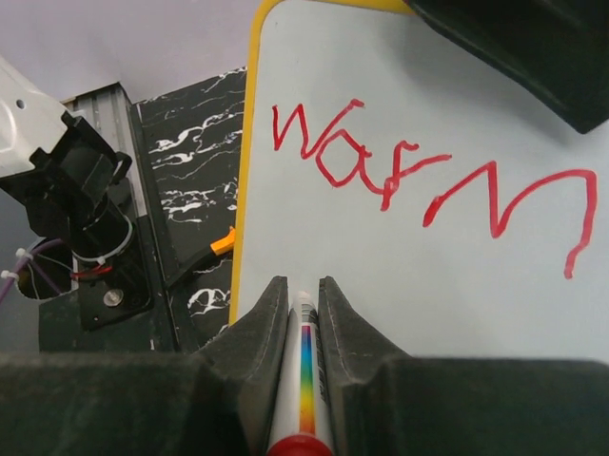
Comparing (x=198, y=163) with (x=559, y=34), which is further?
(x=198, y=163)

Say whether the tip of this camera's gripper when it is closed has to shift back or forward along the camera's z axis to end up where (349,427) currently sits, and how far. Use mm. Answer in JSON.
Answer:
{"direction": "back", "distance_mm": 97}

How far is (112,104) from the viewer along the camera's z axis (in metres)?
0.631

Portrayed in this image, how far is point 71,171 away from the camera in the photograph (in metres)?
0.337

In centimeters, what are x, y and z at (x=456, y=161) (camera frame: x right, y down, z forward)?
(6.8, -2.9, 18.3)

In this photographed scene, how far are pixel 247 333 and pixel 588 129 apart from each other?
137 mm

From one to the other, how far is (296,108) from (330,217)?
59mm

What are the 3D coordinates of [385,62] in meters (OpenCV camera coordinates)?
(0.037, -0.075, 0.186)

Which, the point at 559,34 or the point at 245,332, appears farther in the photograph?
the point at 559,34

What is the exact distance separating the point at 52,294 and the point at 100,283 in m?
0.053

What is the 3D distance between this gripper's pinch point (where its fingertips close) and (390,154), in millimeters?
84

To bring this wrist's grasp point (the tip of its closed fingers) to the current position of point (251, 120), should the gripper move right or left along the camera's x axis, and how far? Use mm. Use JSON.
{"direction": "left", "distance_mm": 29}

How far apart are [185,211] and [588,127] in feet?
1.332

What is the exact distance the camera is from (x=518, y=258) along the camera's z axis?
17.7 cm

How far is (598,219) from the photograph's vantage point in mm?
160

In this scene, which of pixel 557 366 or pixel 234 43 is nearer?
pixel 557 366

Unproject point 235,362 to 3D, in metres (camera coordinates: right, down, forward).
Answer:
(-0.013, 0.024, 0.074)

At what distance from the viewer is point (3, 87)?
29.7 centimetres

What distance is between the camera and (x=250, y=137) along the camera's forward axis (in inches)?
9.16

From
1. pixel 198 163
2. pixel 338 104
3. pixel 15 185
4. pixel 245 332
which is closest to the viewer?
pixel 245 332

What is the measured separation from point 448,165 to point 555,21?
0.225ft

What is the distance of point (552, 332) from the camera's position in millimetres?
176

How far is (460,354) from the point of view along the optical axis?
0.193 meters

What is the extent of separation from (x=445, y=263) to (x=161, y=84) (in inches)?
24.34

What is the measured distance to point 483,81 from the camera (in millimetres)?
169

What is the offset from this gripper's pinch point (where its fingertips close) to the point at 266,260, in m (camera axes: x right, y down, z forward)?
(-0.023, -0.001, 0.103)

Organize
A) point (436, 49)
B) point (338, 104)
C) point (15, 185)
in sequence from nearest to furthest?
point (436, 49)
point (338, 104)
point (15, 185)
